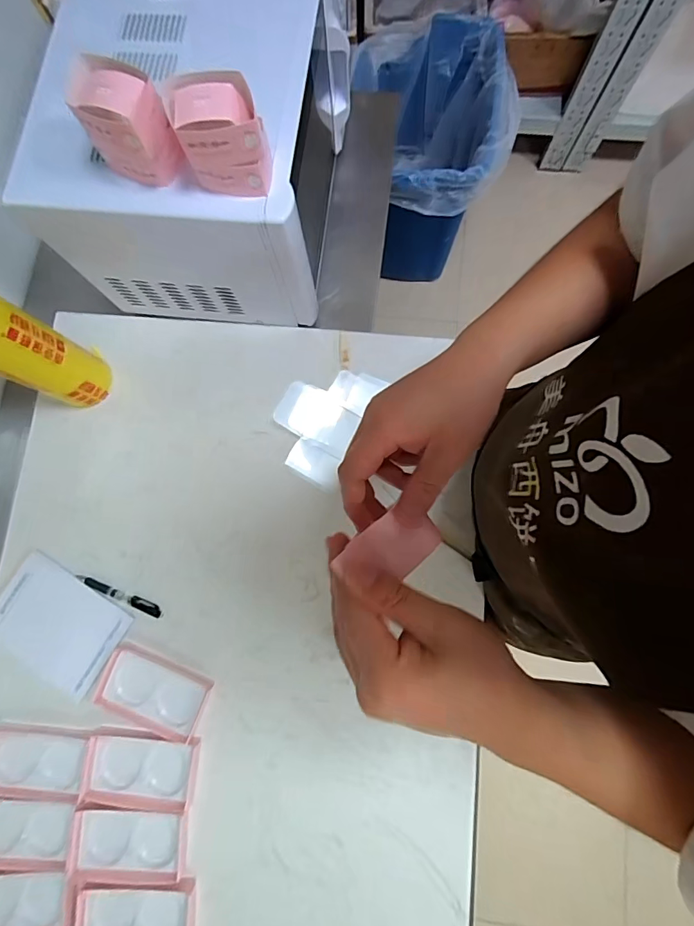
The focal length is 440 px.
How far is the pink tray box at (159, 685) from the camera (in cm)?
60.1
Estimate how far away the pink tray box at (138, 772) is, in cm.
57.4
